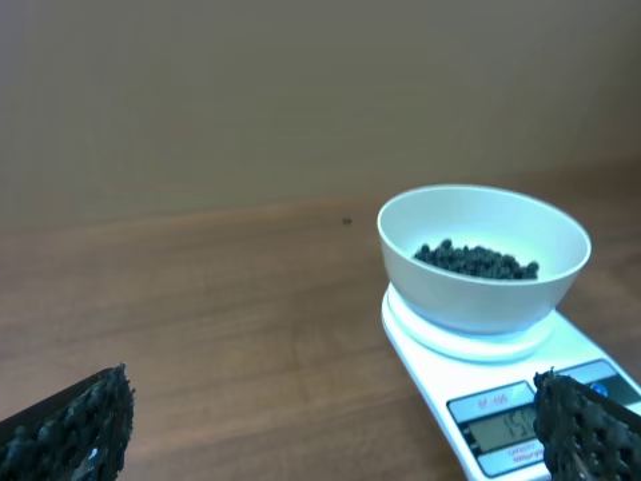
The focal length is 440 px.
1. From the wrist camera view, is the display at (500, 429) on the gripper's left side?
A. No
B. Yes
A. No
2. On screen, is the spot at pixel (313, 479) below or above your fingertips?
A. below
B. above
A. below
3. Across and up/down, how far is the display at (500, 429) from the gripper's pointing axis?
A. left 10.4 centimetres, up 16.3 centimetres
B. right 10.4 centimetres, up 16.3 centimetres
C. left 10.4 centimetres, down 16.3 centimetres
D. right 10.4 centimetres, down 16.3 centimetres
D. right 10.4 centimetres, down 16.3 centimetres
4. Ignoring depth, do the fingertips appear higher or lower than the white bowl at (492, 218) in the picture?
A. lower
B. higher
A. lower
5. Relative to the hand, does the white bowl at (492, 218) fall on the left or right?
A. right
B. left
A. right
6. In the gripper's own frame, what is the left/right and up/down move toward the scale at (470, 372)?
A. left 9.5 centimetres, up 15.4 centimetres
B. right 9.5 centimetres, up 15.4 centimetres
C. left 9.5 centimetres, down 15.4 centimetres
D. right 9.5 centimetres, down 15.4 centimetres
D. right 9.5 centimetres, down 15.4 centimetres
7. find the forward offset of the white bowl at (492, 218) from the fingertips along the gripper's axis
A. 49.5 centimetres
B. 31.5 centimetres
B. 31.5 centimetres
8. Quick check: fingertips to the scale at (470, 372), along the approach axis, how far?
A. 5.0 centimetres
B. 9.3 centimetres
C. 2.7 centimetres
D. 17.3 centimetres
D. 17.3 centimetres
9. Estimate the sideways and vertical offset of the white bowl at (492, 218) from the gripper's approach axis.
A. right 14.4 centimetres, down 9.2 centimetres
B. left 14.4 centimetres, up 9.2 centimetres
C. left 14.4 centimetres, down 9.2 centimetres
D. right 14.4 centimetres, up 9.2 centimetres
A. right 14.4 centimetres, down 9.2 centimetres
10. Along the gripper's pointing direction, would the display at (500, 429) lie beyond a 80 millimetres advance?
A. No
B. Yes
B. Yes
